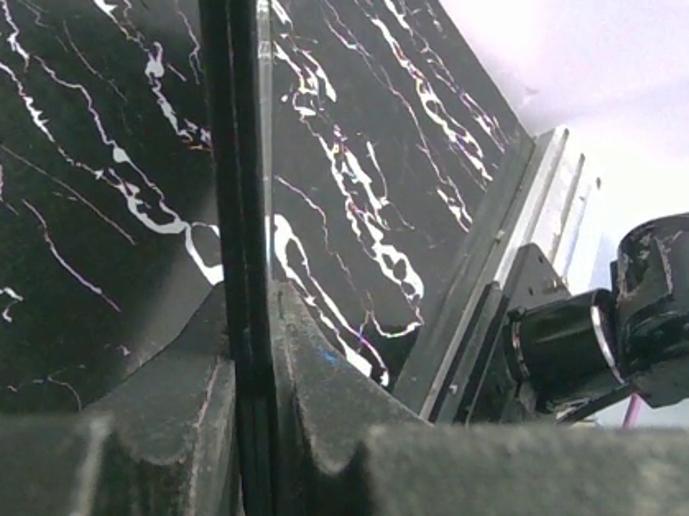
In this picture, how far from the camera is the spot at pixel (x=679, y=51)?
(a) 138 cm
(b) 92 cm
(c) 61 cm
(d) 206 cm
(c)

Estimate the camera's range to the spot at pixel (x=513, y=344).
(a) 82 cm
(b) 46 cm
(b)

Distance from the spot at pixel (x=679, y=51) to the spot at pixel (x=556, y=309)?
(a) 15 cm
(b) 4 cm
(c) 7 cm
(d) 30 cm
(d)

